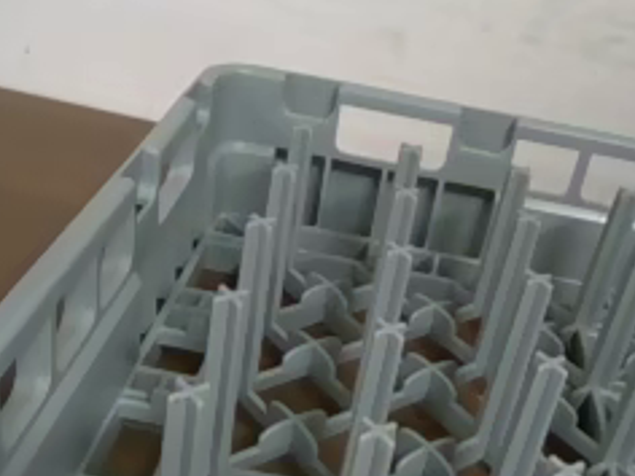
Q: Find the depth of point (579, 68). Report lengths in inches.
A: 22.3 in.
Q: Camera distance of point (267, 57) in inches?
A: 24.0 in.
Q: Checking: how far is point (351, 135) from my camera right now in inches?
A: 21.3 in.
